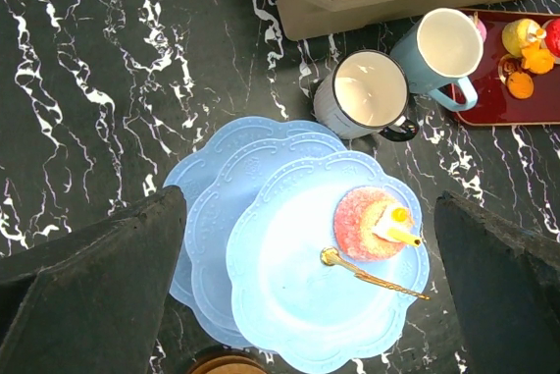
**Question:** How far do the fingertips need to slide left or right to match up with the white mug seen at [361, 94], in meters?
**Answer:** 0.053 m to the right

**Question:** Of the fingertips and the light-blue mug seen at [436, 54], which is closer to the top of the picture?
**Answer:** the light-blue mug seen at [436, 54]

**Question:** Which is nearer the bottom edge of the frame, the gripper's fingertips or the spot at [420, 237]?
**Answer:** the spot at [420, 237]

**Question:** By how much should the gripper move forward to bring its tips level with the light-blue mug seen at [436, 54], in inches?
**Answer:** 11.7 in

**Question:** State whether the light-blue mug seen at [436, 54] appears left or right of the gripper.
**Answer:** right

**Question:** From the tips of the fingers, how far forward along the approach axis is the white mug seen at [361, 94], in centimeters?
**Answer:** 25.2 cm

